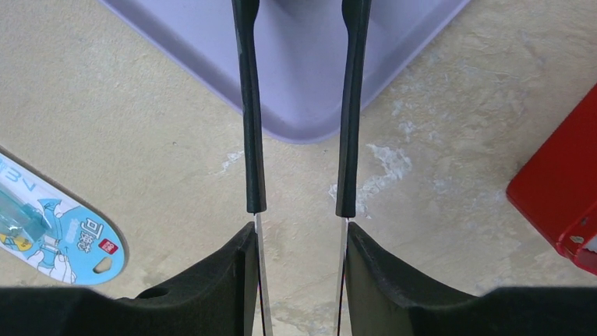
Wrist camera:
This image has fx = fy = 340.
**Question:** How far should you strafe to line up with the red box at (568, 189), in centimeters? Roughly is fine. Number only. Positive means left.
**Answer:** -14

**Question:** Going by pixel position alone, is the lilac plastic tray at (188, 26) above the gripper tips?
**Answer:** yes

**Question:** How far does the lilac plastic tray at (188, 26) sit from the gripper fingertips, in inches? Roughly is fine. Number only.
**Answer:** 5

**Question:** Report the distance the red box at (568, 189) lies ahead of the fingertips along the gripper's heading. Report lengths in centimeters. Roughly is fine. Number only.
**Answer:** 3

